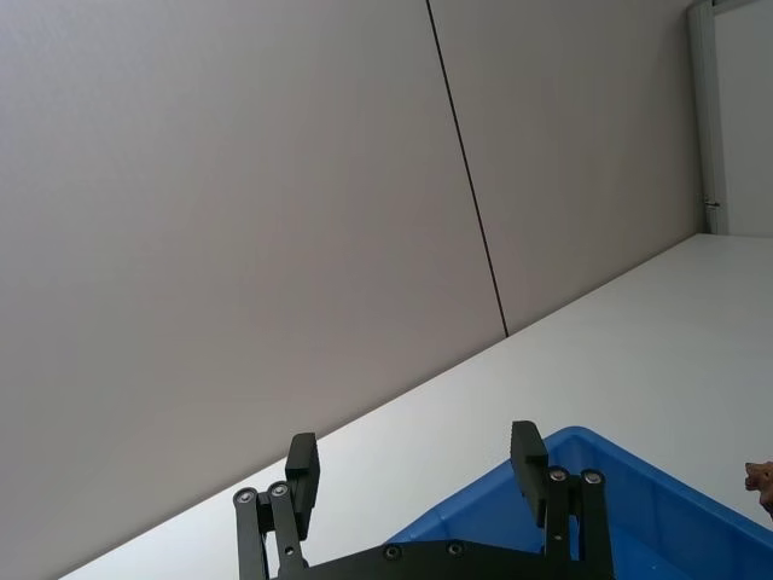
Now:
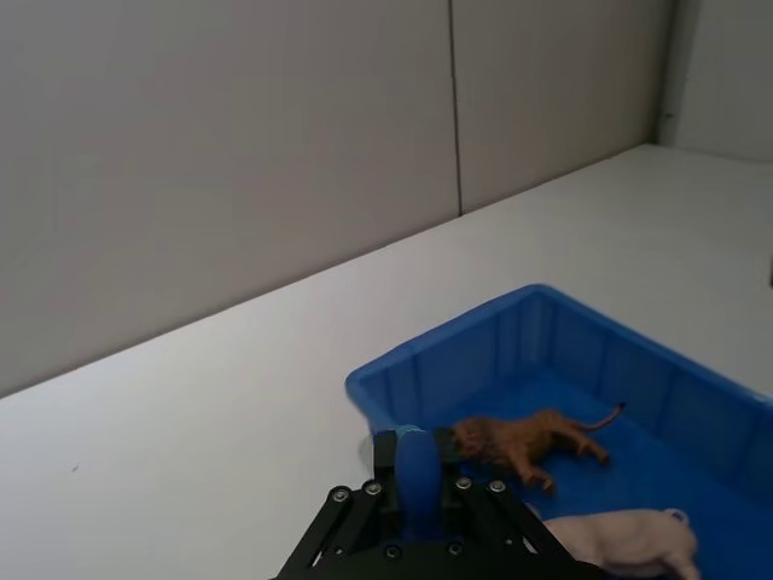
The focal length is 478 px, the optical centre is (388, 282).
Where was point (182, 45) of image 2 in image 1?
[224, 231]
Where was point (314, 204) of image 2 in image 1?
[355, 348]
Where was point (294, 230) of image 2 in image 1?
[338, 375]
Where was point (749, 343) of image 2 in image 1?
out of view
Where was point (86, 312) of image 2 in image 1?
[148, 477]
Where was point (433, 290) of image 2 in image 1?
[479, 426]
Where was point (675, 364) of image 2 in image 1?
[735, 527]
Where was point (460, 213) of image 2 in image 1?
[506, 334]
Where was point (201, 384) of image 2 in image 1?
hidden
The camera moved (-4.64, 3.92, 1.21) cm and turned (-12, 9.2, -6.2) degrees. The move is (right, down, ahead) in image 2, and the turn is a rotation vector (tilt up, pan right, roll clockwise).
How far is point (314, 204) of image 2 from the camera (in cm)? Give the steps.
Match in image 1: (355, 348)
Lens distortion: small
With the camera's turn undone = (355, 348) rotated by (12, -9.2, 6.2) degrees = (275, 240)
Parallax in x = 275 − 314 = -39 px
Pixels from centre = 275 − 388 = -113 px
Depth = (focal length × move right − pixels from centre × move ahead) / parallax = (478 × (-4.64) − (-113) × 1.21) / (-39) = (-2217.92 − (-136.73)) / (-39) = -2081.19 / (-39) = 53.4 cm
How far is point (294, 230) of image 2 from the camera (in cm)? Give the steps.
Match in image 1: (338, 375)
Lens distortion: small
With the camera's turn undone = (338, 375) rotated by (12, -9.2, 6.2) degrees = (255, 265)
Parallax in x = 255 − 294 = -39 px
Pixels from centre = 255 − 388 = -133 px
Depth = (focal length × move right − pixels from centre × move ahead) / parallax = (478 × (-4.64) − (-133) × 1.21) / (-39) = (-2217.92 − (-160.93)) / (-39) = -2056.99 / (-39) = 52.7 cm
